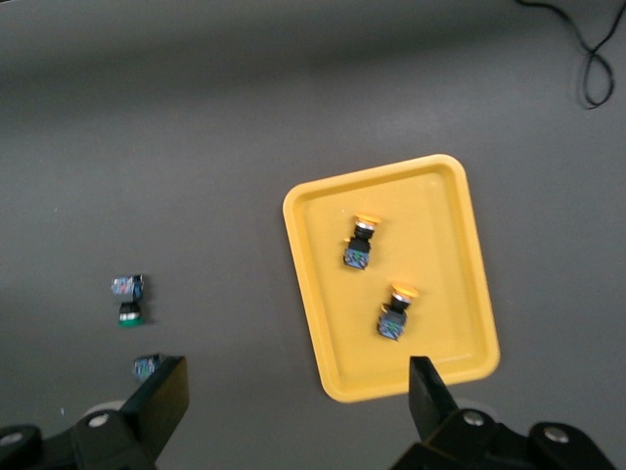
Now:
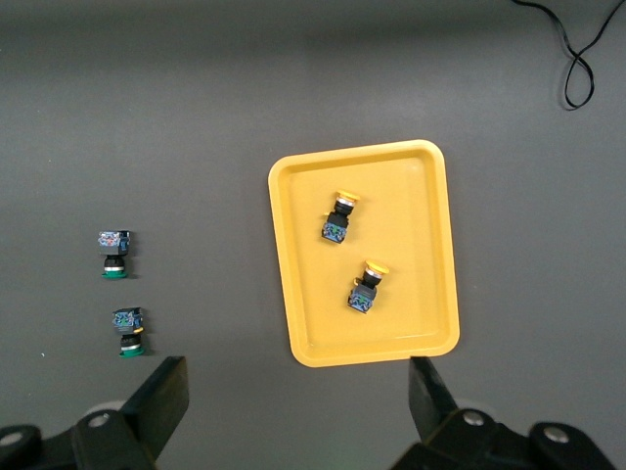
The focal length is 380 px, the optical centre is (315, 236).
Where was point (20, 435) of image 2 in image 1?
on the gripper
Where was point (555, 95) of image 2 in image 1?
[573, 95]
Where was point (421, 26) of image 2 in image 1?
[426, 38]
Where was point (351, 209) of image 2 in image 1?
[372, 232]
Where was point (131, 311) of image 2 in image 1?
[151, 359]
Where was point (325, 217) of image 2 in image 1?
[345, 243]
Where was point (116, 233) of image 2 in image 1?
[129, 278]
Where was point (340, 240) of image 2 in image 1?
[364, 266]
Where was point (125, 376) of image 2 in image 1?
hidden
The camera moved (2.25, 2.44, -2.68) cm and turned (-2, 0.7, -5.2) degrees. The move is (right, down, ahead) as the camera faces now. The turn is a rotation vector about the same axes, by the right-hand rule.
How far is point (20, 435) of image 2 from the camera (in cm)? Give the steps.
Match in image 1: it moves with the camera, so can't triangulate
Estimated depth ~ 9.8 cm
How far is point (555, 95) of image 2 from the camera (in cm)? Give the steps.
Match in image 1: (573, 95)
Lens distortion: small
Corrected for the turn = (573, 95) rotated by (2, -0.7, 5.2) degrees = (582, 105)
Parallax in x = 582 - 555 = 27 px
Pixels from centre = 582 - 315 = 267 px
Depth = (focal length * move right - pixels from centre * move ahead) / parallax = (380 * 2.25 - 267 * (-2.68)) / 27 = (855 - (-715.56)) / 27 = 1570.56 / 27 = 58.2 cm
